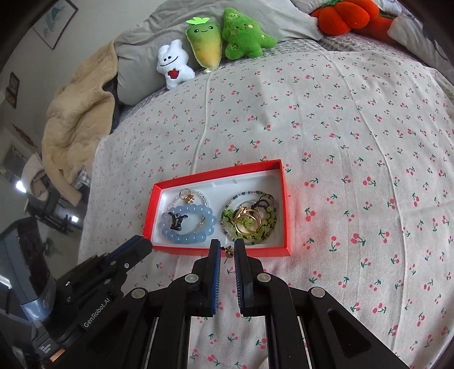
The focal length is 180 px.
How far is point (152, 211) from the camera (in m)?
0.23
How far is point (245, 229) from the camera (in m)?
0.18
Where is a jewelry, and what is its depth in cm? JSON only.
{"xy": [265, 208], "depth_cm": 17.1}
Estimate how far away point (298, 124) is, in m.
0.24
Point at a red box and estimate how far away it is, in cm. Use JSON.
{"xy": [257, 251], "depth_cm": 15.6}
